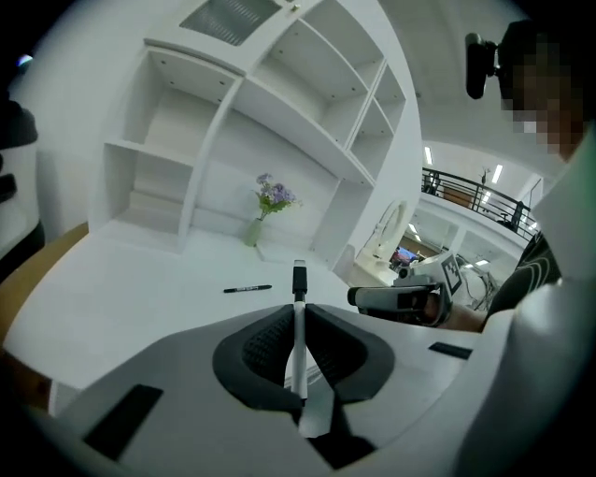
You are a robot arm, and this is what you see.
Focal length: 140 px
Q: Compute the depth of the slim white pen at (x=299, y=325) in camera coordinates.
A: about 3.9 inches
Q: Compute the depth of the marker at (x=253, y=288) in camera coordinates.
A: about 15.0 inches
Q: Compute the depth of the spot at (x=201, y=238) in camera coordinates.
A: about 19.4 inches
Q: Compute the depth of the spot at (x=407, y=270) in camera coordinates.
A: about 8.1 inches
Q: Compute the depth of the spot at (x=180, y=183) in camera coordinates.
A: about 17.8 inches
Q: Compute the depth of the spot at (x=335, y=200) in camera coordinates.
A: about 34.2 inches
